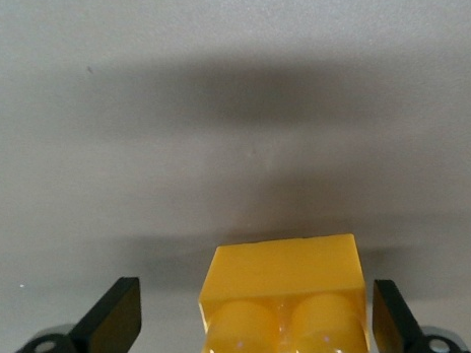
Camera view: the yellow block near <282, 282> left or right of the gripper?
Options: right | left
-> right
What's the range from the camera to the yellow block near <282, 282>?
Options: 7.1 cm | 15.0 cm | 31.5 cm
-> 15.0 cm
